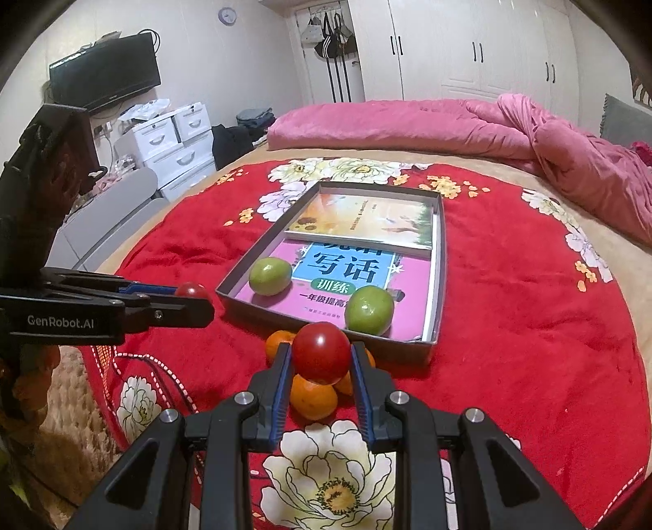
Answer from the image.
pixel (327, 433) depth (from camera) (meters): 0.17
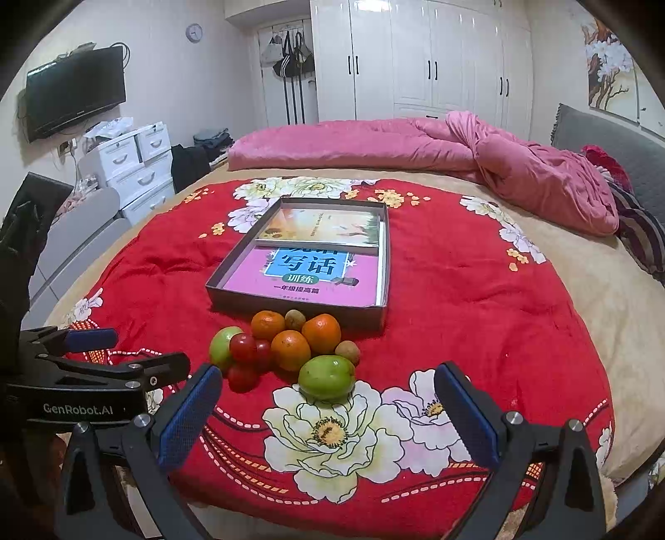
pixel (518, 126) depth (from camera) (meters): 1.77
